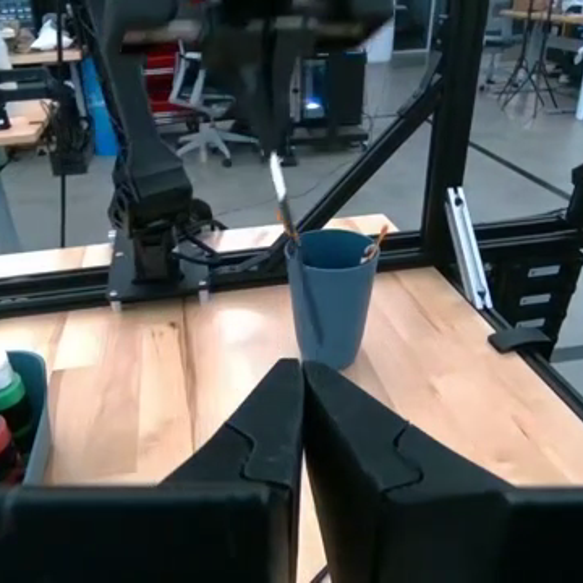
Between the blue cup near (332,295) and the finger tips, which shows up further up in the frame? The blue cup near (332,295).
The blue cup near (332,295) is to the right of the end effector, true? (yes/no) Yes.
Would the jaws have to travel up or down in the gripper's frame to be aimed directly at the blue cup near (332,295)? Down.
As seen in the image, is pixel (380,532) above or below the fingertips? Below.
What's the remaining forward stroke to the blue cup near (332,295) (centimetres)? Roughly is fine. Roughly 34 cm.
